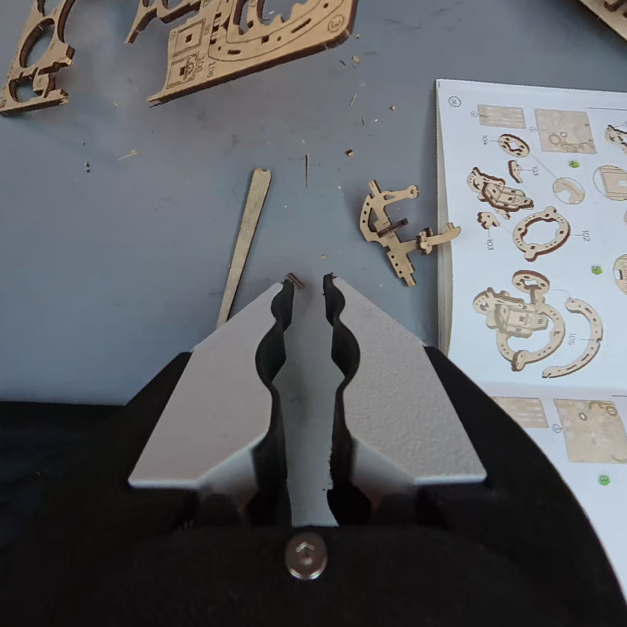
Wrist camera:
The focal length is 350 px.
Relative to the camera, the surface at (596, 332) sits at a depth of 0.152 meters.
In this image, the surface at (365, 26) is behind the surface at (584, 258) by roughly 0.027 meters.
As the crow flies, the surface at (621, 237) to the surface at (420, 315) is 0.097 meters.
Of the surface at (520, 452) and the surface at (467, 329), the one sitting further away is the surface at (467, 329).
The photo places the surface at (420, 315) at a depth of 0.166 meters.
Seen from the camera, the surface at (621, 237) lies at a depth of 0.160 meters.
